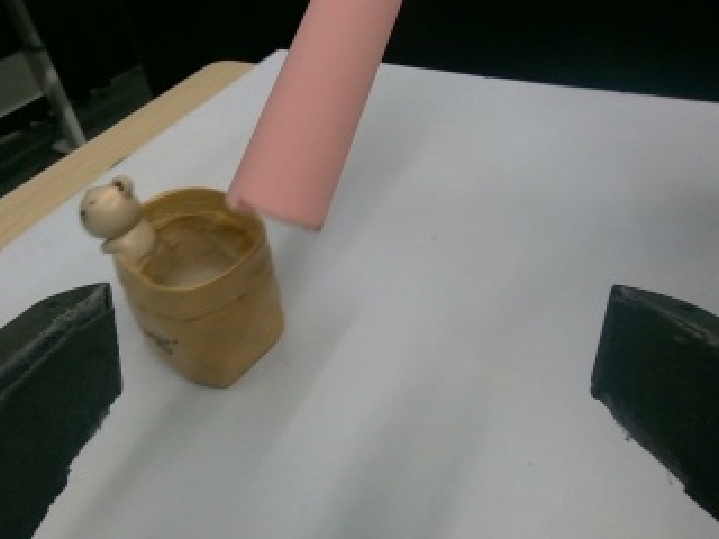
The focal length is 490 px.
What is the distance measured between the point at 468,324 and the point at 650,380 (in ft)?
0.680

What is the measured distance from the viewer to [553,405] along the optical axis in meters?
0.251

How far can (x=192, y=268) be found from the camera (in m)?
0.278

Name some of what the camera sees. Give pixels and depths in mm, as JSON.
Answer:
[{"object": "small tan cup", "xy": [198, 288], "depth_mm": 201}]

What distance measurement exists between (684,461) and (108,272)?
0.326 metres

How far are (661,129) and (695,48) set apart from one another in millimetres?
247

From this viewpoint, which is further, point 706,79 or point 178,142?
point 706,79

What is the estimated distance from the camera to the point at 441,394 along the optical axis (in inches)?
10.01

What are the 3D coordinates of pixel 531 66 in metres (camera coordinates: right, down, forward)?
(0.229, -0.273, 0.678)

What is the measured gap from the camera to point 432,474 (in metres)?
0.224

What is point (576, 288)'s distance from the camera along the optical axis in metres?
0.306

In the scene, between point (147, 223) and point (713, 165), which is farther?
point (713, 165)

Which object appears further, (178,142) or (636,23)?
(636,23)

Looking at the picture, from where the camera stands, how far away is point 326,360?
10.52 inches

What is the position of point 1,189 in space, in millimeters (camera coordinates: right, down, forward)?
(-1275, -285, 1611)

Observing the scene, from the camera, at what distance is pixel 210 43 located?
53.86 inches

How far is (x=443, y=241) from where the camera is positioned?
1.109ft

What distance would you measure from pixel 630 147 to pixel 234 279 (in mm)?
358
